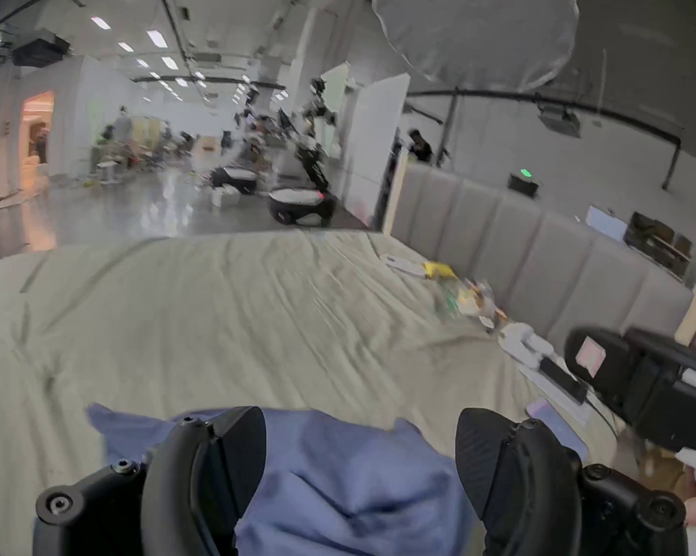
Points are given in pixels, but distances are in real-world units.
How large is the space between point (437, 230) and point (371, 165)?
222.0 centimetres

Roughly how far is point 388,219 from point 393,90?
2.109 m

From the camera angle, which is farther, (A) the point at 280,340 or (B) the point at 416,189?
(B) the point at 416,189

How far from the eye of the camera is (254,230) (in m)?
2.425

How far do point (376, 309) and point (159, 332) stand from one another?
1.526 feet

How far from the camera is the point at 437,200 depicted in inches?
36.55

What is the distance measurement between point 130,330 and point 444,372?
0.601 meters

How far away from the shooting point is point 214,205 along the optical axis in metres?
2.988

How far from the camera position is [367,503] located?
22.6 cm

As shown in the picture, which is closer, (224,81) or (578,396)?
(578,396)

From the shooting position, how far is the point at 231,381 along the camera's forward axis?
35.6 cm

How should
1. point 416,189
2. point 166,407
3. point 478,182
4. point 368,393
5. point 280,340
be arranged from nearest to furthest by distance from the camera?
1. point 166,407
2. point 368,393
3. point 280,340
4. point 478,182
5. point 416,189

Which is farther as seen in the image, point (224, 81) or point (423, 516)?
point (224, 81)

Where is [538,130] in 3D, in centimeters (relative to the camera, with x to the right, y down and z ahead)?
(442.7, -360.1, 457.8)

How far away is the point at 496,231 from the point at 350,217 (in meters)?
2.649

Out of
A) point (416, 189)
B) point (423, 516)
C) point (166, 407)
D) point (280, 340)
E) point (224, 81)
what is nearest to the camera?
point (423, 516)

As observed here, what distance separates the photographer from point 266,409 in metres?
0.326

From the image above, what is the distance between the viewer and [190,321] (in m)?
0.446

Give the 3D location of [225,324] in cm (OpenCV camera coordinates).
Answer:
(-23.4, 8.6, 46.5)

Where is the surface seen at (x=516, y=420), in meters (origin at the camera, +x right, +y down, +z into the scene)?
(0.305, 0.256, 0.368)

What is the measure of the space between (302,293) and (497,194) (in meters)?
0.656

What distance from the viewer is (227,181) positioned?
3.302m

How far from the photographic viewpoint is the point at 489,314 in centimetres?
61.9
